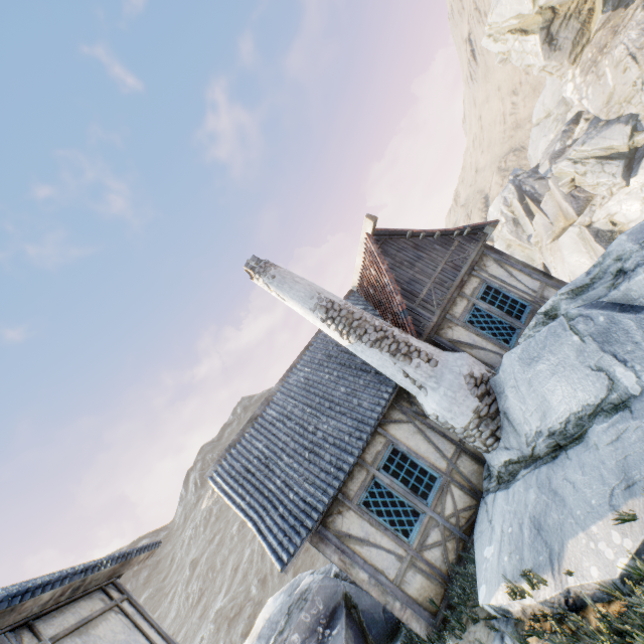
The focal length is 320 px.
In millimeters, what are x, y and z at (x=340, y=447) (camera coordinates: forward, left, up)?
(7504, -434, -2919)

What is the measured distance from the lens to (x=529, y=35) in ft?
87.1

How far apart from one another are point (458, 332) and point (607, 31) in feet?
106

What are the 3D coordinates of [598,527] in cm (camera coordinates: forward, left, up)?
(399, -342, -255)

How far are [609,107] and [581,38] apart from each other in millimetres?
6453

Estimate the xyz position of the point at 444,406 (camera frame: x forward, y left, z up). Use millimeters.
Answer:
(6891, -2616, -1798)

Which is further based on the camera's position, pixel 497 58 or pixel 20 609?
pixel 497 58

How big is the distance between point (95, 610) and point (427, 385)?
24.5 ft

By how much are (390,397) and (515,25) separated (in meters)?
36.5

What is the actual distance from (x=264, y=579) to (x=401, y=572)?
1531 inches

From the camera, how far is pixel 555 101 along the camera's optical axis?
33375mm

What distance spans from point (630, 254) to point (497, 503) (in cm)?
479

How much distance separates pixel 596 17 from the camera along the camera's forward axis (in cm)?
2394

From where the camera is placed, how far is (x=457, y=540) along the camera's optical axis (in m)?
6.82

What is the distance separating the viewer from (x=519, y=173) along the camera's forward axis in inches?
1251

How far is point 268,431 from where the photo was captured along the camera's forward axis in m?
9.14

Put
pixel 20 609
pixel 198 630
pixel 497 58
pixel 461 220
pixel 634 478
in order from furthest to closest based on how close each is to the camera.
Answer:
pixel 461 220, pixel 198 630, pixel 497 58, pixel 20 609, pixel 634 478

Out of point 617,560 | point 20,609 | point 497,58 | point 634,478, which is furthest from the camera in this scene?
point 497,58

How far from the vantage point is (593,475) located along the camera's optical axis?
14.4 feet

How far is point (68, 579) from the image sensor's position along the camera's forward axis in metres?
4.94

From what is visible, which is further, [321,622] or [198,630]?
[198,630]

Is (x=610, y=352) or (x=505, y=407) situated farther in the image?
(x=505, y=407)

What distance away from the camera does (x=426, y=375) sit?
7.19m
